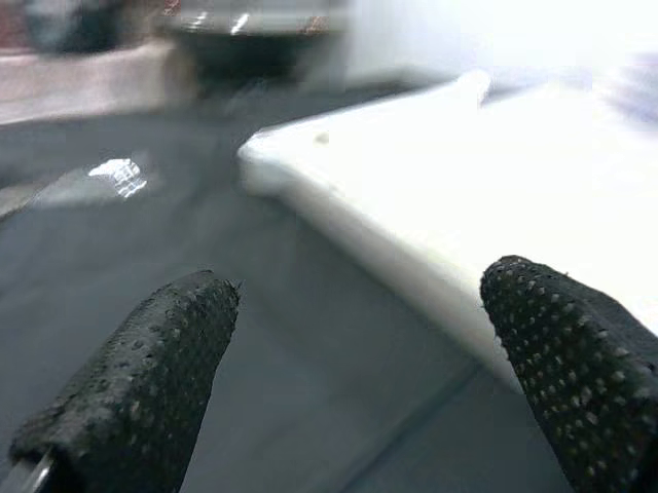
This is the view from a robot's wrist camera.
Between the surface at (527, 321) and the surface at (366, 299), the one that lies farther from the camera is the surface at (366, 299).
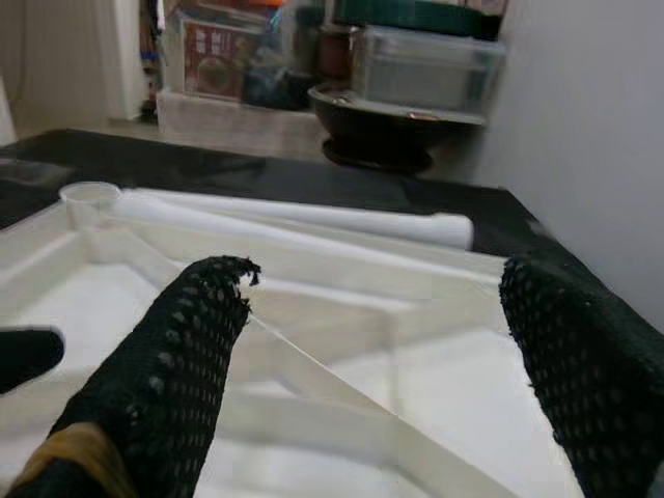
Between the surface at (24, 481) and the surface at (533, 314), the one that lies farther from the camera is the surface at (533, 314).
